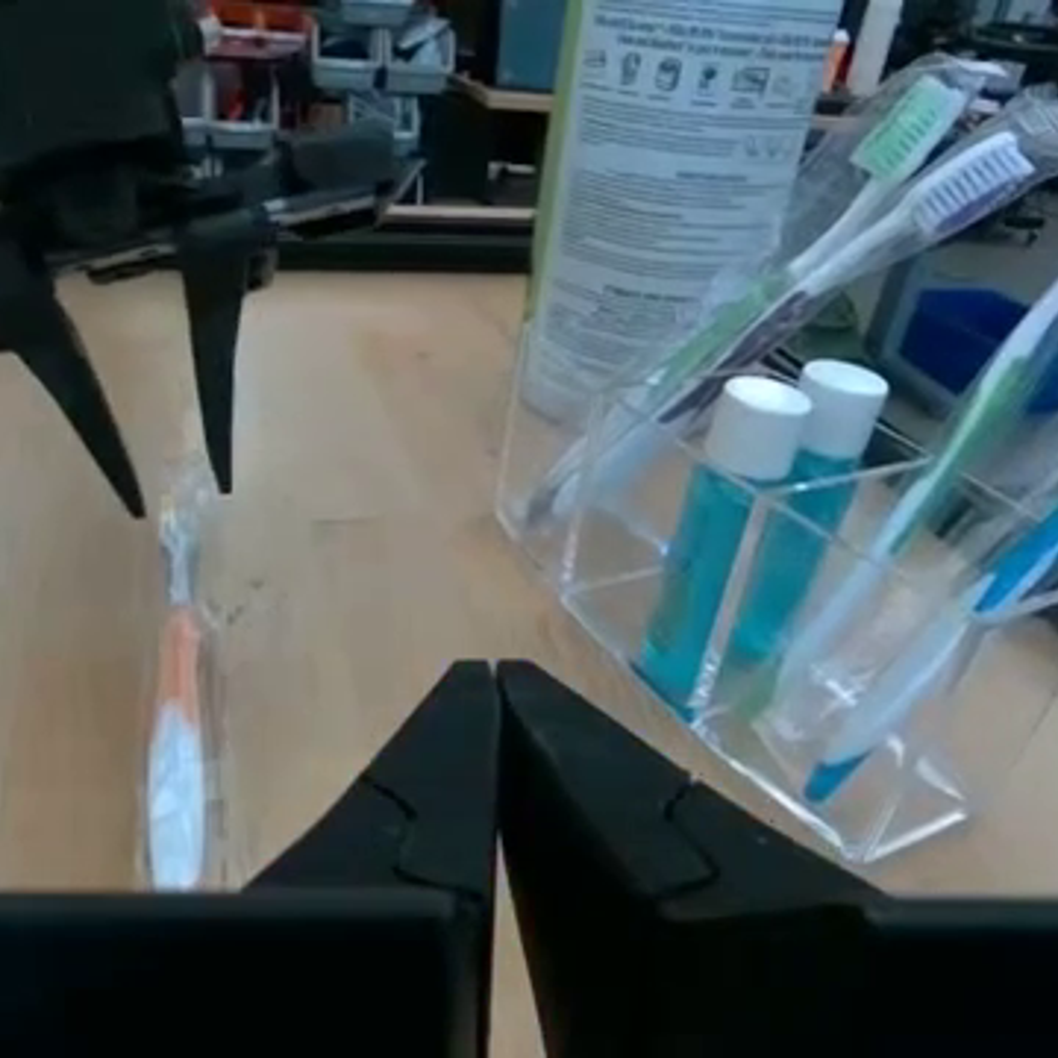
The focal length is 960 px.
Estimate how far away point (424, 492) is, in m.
0.388
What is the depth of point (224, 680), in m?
0.283
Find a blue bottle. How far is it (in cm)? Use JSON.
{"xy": [762, 409], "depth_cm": 24.3}
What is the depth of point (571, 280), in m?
0.415
